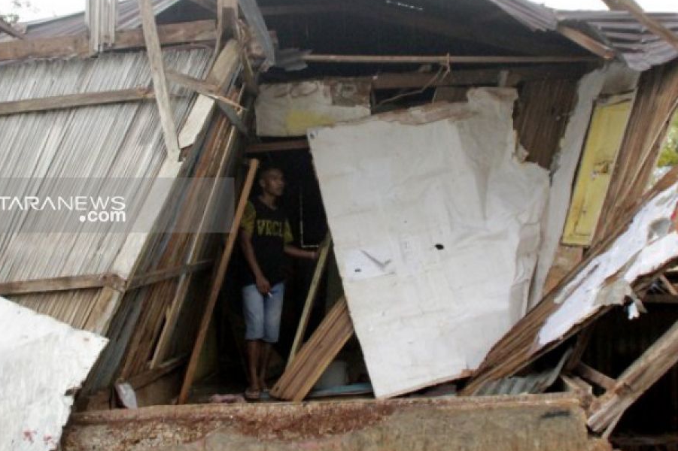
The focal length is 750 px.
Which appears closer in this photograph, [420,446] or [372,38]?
[420,446]

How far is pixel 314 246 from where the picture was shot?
24.0 ft

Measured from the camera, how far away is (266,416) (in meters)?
3.88

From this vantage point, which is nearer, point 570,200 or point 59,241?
point 59,241

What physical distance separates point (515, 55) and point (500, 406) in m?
2.97

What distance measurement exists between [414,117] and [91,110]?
240 cm

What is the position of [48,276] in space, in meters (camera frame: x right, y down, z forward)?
(-1.55, 0.27, 4.10)

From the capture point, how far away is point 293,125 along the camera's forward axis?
593cm

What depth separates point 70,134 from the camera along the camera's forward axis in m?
4.41

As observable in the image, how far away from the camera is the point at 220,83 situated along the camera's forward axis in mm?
4387

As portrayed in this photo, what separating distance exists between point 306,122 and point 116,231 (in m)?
2.17

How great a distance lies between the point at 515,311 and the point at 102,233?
115 inches

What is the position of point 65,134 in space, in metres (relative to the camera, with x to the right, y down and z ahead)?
(-1.58, -0.53, 4.42)

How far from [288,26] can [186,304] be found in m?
2.31

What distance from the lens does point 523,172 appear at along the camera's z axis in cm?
577

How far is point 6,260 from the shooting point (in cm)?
424

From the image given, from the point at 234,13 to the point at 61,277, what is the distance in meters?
1.75

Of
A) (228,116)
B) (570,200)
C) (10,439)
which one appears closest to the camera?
(10,439)

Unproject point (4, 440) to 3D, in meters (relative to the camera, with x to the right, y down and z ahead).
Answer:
(-1.61, 1.03, 3.73)

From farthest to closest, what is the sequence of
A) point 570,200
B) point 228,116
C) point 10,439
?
1. point 570,200
2. point 228,116
3. point 10,439

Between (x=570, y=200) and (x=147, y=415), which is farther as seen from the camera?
(x=570, y=200)

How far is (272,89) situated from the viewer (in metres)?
5.93

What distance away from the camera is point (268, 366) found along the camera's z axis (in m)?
6.51
